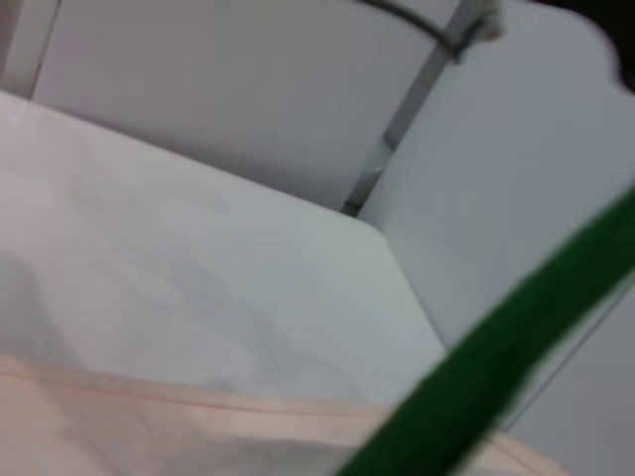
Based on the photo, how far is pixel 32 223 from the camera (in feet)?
1.420

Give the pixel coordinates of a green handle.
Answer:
[496, 377]

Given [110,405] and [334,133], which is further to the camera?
[334,133]

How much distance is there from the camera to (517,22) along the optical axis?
623mm

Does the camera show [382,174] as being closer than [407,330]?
No

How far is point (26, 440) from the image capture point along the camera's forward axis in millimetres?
291

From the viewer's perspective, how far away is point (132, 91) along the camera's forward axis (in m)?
0.634

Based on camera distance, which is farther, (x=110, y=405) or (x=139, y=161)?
(x=139, y=161)

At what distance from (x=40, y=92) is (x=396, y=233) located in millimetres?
413

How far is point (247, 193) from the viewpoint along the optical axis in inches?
25.46

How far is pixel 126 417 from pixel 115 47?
1.344 ft

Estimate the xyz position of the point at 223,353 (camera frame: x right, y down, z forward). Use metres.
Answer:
(-0.070, 0.080, 0.420)

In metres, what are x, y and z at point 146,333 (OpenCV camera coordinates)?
(-0.117, 0.062, 0.399)

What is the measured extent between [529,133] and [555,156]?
0.048 m

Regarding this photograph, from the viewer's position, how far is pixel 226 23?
622mm

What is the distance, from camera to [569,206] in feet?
1.621

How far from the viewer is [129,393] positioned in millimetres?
347

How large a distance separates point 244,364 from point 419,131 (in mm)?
425
